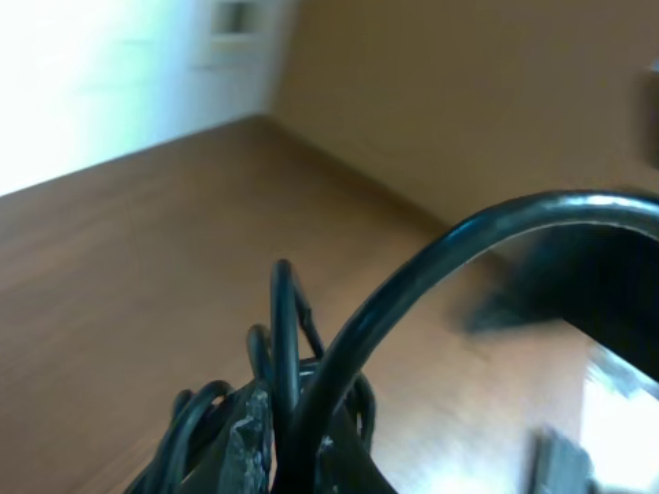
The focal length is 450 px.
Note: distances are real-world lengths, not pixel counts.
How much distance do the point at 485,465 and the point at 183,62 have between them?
734 mm

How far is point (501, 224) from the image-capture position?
0.082 metres

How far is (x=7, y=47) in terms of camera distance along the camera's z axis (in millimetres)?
479

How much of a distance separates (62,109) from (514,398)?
732 mm

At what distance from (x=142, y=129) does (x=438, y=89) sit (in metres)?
0.531

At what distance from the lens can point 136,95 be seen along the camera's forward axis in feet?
2.234

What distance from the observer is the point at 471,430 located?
55.5cm

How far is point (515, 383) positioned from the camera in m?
0.644

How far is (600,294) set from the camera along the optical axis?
0.204 metres

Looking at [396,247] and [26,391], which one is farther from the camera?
[396,247]

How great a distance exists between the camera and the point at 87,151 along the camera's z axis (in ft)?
2.161

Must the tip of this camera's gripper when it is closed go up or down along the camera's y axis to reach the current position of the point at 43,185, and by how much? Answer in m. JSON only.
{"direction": "up", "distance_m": 0.123}

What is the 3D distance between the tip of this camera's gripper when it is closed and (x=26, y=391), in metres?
0.433

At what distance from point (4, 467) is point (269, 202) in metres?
0.521

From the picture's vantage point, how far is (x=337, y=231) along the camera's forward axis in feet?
2.542

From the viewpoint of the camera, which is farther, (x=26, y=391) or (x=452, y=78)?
(x=452, y=78)

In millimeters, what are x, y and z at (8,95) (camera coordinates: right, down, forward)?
(-388, -184, 510)

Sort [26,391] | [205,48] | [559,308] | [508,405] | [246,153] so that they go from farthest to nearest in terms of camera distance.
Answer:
[246,153], [205,48], [508,405], [26,391], [559,308]

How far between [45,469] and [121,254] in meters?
0.277

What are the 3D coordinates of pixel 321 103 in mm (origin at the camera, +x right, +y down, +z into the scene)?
(-18, -306, 950)

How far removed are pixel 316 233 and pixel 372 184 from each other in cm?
24.8

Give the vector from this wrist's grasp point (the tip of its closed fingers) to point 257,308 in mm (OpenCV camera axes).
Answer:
(-89, 47, 489)

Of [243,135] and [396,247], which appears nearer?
[396,247]

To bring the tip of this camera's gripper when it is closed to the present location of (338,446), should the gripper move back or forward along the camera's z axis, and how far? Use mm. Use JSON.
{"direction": "back", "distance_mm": 29}

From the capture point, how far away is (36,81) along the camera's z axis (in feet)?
1.736

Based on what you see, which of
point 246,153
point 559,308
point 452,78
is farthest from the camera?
point 246,153

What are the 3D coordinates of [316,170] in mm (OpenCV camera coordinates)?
(-28, -155, 910)
